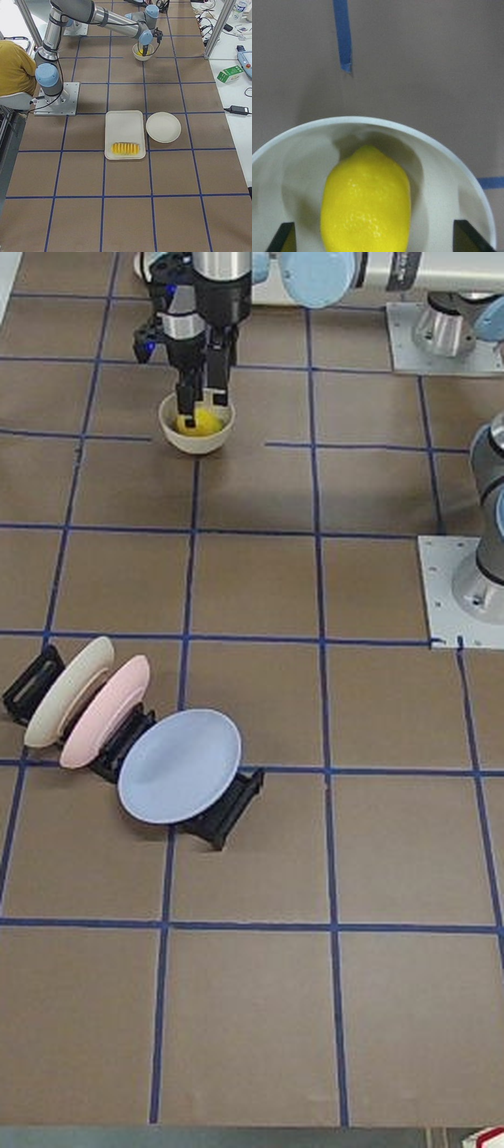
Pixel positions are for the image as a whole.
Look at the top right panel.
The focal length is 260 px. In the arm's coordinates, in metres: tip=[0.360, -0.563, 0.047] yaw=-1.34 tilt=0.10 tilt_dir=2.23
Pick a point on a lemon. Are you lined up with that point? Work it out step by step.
Lemon: at (365, 209)
Going straight down, the gripper lands at: (372, 227)
Offset right in the image: about -0.003 m
Offset up in the image: about 0.013 m
Image right, in the arm's axes = (cos(yaw), sin(yaw)) = (cos(-1.34), sin(-1.34)) = (0.229, -0.973)
Image up, in the arm's axes = (-sin(yaw), cos(yaw)) = (0.973, 0.229)
Move = offset right * image right + offset up * image up = -0.003 * (0.229, -0.973) + 0.013 * (0.973, 0.229) = (0.012, 0.006) m
New position = tip + move = (0.360, -0.563) + (0.012, 0.006) = (0.372, -0.557) m
Distance to move = sqrt(0.012^2 + 0.006^2) = 0.013 m
Lined up (within 0.02 m)? 0.013 < 0.02, so yes
